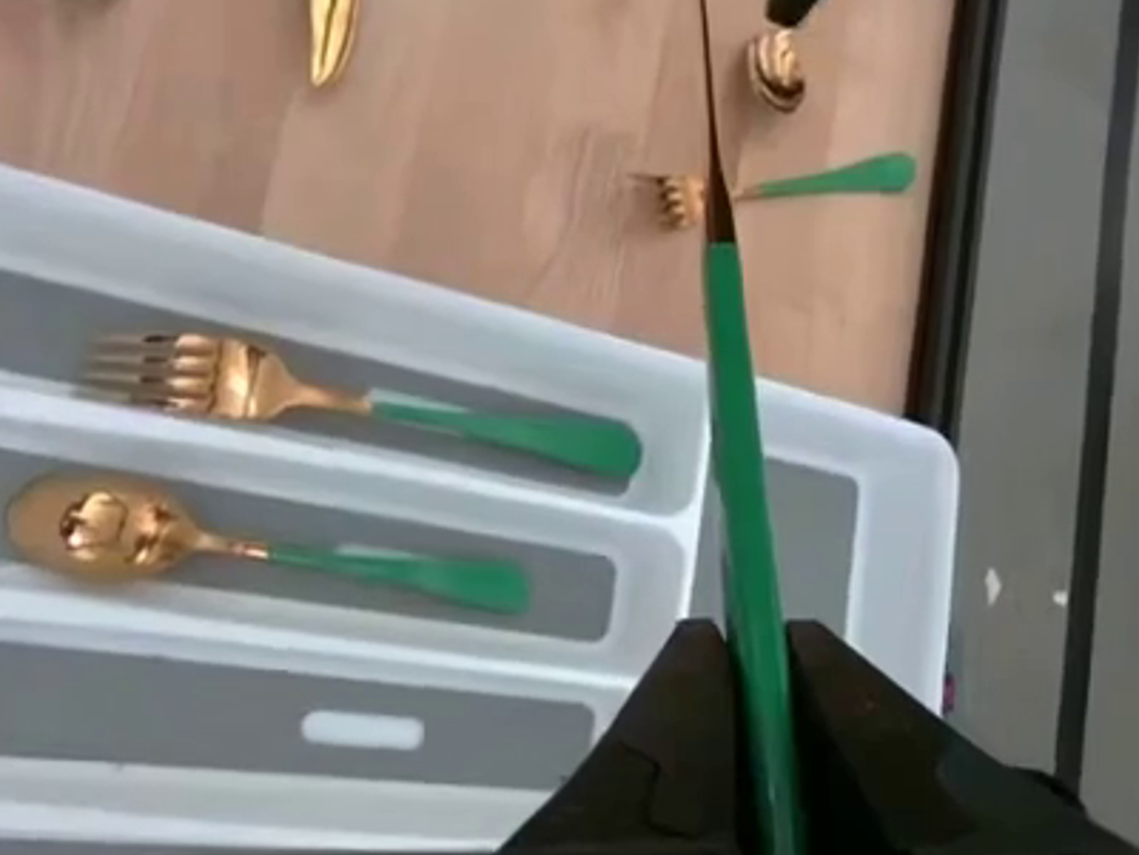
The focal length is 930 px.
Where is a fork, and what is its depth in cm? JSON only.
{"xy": [206, 374], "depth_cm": 29.5}
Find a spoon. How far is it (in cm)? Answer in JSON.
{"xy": [98, 528], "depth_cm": 29.3}
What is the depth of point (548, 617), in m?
0.360
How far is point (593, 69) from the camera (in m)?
0.392
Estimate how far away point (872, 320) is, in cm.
45.0
